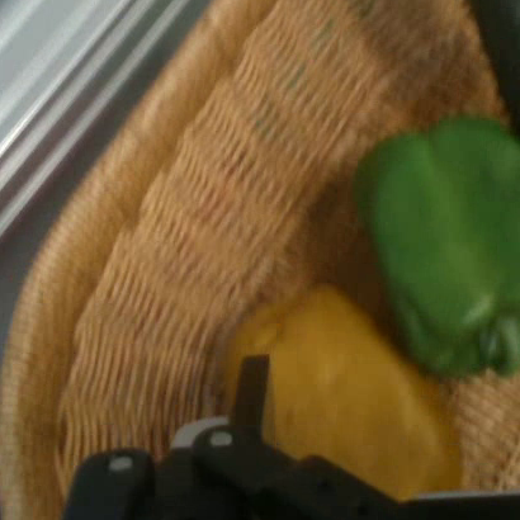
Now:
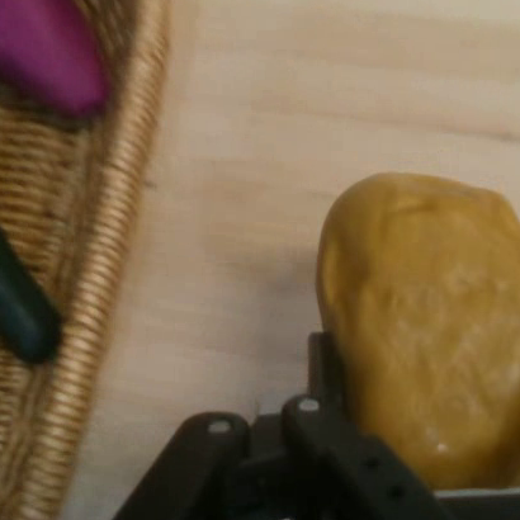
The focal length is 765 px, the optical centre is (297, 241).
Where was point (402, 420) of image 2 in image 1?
out of view
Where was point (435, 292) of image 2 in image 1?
out of view
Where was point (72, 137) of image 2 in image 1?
out of view
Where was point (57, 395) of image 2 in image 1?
out of view
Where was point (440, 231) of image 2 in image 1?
out of view
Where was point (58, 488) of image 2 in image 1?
out of view
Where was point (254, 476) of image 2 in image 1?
moved
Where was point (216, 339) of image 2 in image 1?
out of view
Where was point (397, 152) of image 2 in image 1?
out of view
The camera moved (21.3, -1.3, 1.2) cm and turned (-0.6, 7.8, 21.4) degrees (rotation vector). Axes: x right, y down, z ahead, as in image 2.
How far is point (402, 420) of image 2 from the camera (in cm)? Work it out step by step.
Match in image 1: out of view, so can't triangulate
Depth ≈ 14.7 cm
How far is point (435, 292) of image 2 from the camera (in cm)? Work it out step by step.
Match in image 1: out of view, so can't triangulate
Depth ≈ 16.1 cm
